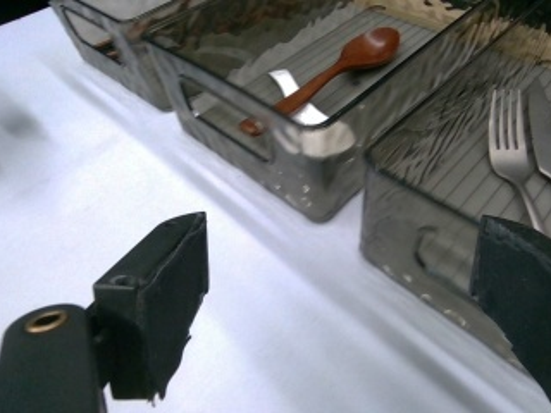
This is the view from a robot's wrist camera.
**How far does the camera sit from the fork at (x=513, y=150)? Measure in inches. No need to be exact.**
9 inches

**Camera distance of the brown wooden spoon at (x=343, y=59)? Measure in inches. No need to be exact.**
12 inches

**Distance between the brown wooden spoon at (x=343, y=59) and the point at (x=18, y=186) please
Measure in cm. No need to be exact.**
27 centimeters

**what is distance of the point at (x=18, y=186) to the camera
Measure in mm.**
290 millimeters

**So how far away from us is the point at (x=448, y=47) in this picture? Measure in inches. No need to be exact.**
8 inches

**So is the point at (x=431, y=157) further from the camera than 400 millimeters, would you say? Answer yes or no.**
no

